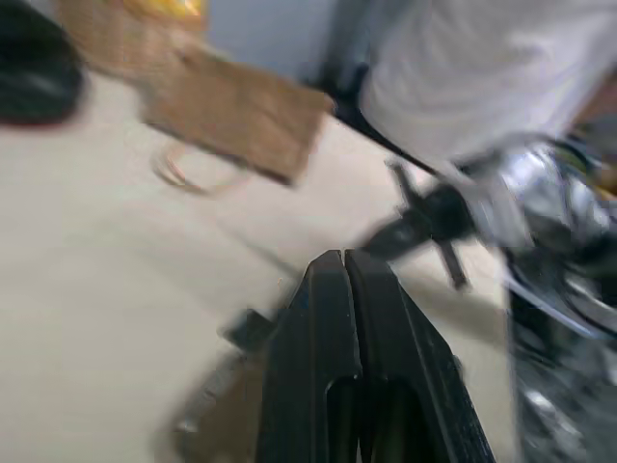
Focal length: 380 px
The spot at pixel (254, 313) and the spot at pixel (361, 104): which of them is farther from the lens? -> the spot at pixel (361, 104)
Depth estimate for the spot at pixel (368, 295), please. -> 2.8 in
What's the depth to the spot at pixel (193, 118)? -> 18.4 in
Say which is nearer to the lens: the spot at pixel (541, 61) or the spot at pixel (242, 131). -> the spot at pixel (242, 131)
